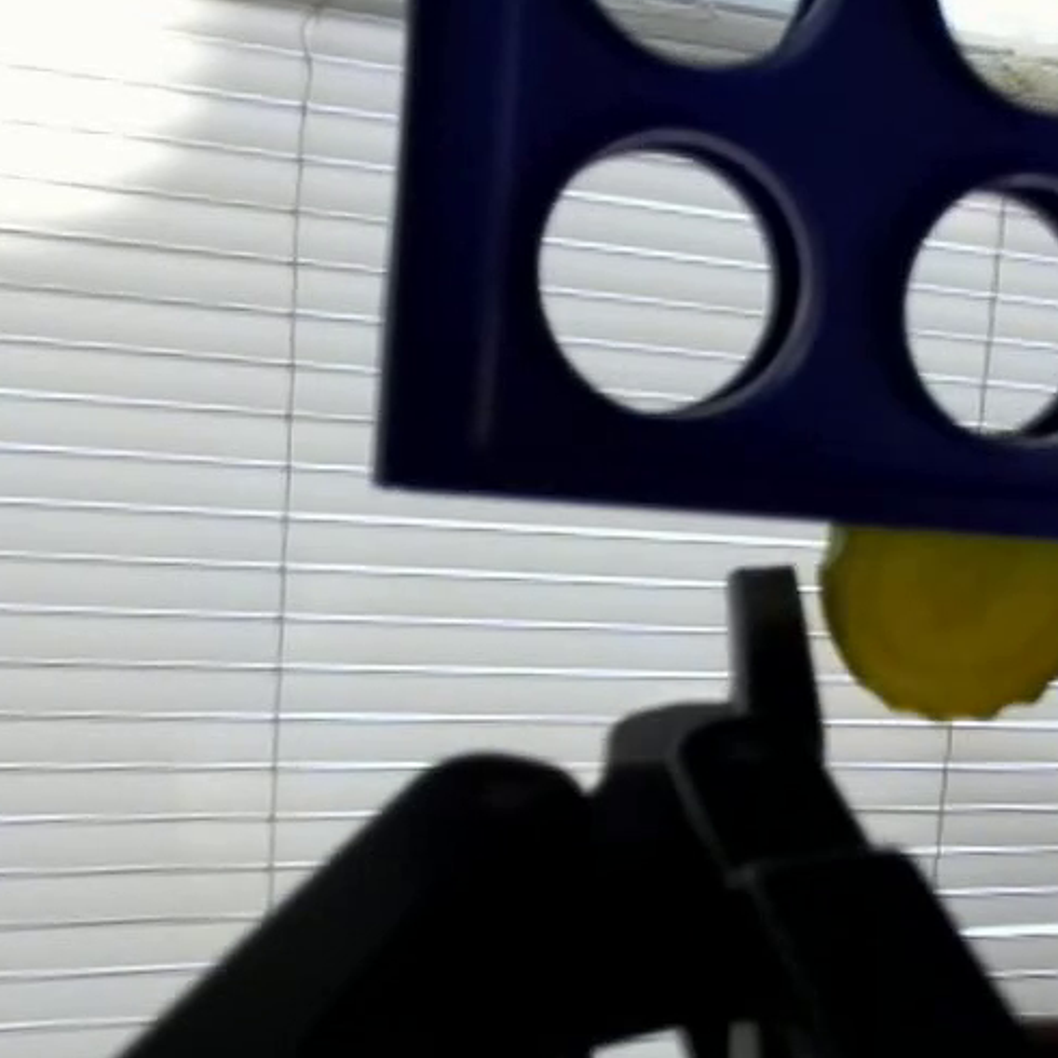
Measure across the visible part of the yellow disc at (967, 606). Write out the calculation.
Real size ~ 2.0 cm
Edge pixels: (960, 717), (973, 536)
Apparent size = sqrt((973 - 960)**2 + (717 - 536)**2) = 181 px
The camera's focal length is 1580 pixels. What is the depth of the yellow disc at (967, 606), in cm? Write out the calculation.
Depth = focal length * real size / apparent size = 1580 * 2.0 / 181 = 17.5 cm
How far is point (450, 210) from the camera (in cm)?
14.0
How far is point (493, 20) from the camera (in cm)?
13.9
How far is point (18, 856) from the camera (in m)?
0.642
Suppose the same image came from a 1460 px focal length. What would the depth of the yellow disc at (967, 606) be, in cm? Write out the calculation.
Depth = focal length * real size / apparent size = 1460 * 2.0 / 181 = 16.1 cm
